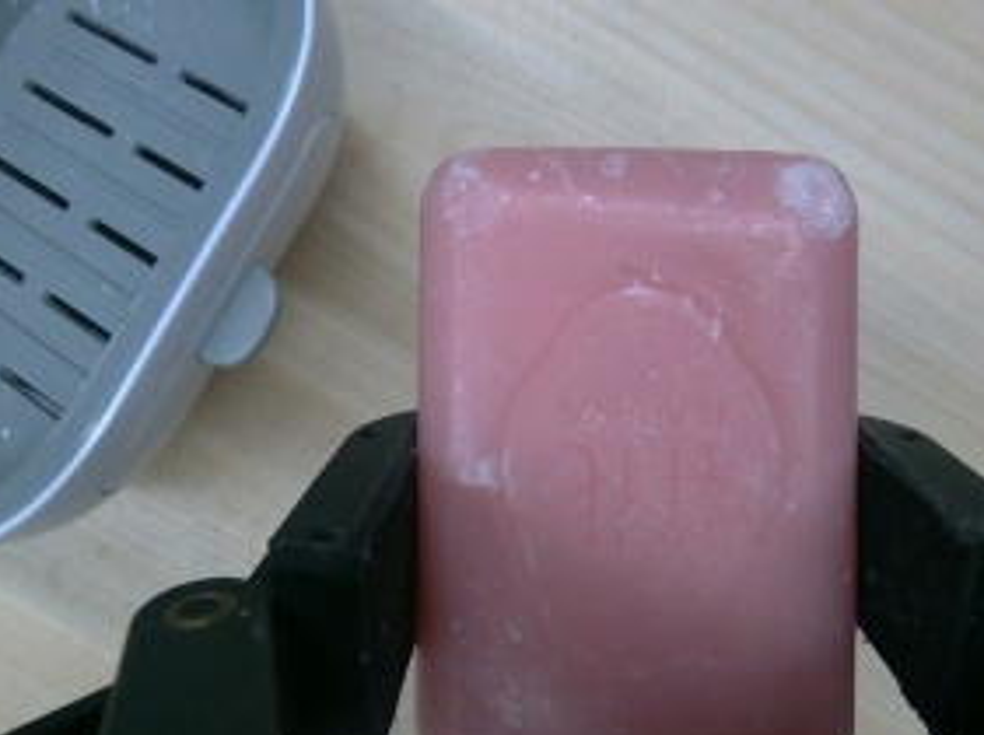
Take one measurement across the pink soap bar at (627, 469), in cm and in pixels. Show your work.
True span: about 4.8 cm
Edge pixels: (420, 468), (851, 472)
Apparent span = sqrt((851 - 420)^2 + (472 - 468)^2) = 431 px
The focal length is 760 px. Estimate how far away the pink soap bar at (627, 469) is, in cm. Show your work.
Distance = focal length * true span / apparent span = 760 * 4.8 / 431 = 8.5 cm
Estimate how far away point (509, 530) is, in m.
0.081
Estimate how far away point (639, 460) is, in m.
0.079
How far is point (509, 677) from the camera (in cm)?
8.2
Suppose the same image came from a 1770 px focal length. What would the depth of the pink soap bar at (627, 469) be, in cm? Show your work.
Distance = focal length * true span / apparent span = 1770 * 4.8 / 431 = 19.7 cm
